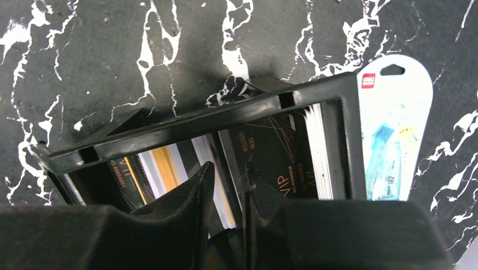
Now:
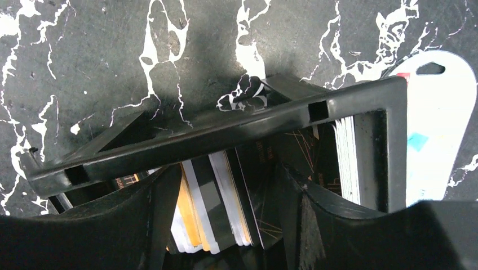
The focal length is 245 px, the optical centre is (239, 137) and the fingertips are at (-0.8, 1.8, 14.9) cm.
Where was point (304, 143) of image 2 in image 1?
[283, 136]
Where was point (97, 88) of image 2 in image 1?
[99, 88]
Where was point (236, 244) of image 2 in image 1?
[224, 229]
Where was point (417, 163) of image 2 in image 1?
[385, 152]
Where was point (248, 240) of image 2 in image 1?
[232, 223]
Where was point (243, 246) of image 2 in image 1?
[229, 229]
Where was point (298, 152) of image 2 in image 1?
[278, 142]
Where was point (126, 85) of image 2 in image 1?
[125, 86]
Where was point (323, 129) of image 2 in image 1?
[297, 120]
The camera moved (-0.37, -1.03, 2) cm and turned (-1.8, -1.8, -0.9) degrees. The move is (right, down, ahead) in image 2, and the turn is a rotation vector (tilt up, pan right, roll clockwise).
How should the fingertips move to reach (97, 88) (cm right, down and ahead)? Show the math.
Same point in image 1: (99, 88)
Lens distortion: small
Corrected for the turn = (99, 88) rotated by (1.8, 1.8, 0.9) degrees = (109, 79)
Disparity in x = 109 − 97 = 12 px
Pixels from centre = 109 − 239 = -130 px
Depth = (focal length × move right − pixels from centre × move ahead) ÷ disparity = (245 × (-0.37) − (-130) × 2) ÷ 12 = (-90.65 − (-260)) ÷ 12 = 169.35 ÷ 12 = 14.1 cm
Right of the camera = (x − centre x) × depth ÷ focal length = (97 − 239) × 14.1 ÷ 245 = -8.2 cm
Down from the camera = (y − centre y) × depth ÷ focal length = (88 − 137) × 14.1 ÷ 245 = -2.8 cm
From the fingertips = (right, down, depth) − fingertips = (-8.2, -2.8, 14.1) − (-0.8, 1.8, 14.9) = (-7.4, -4.6, -0.8) cm
Between the fingers? no
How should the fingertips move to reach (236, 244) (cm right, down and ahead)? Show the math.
Same point in image 1: (224, 229)
Lens distortion: small
Corrected for the turn = (224, 229) rotated by (1.8, 1.8, 0.9) degrees = (230, 220)
Disparity in y = 220 − 244 = -24 px
Pixels from centre = 220 − 137 = 83 px
Depth = (focal length × move down − pixels from centre × move ahead) ÷ disparity = (245 × (-1.03) − 83 × 2) ÷ (-24) = (-252.35 − 166) ÷ (-24) = -418.35 ÷ (-24) = 17.4 cm
Right of the camera = (x − centre x) × depth ÷ focal length = (236 − 239) × 17.4 ÷ 245 = -0.2 cm
Down from the camera = (y − centre y) × depth ÷ focal length = (244 − 137) × 17.4 ÷ 245 = 7.6 cm
From the fingertips = (right, down, depth) − fingertips = (-0.2, 7.6, 17.4) − (-0.8, 1.8, 14.9) = (0.6, 5.8, 2.5) cm
Between the fingers? no
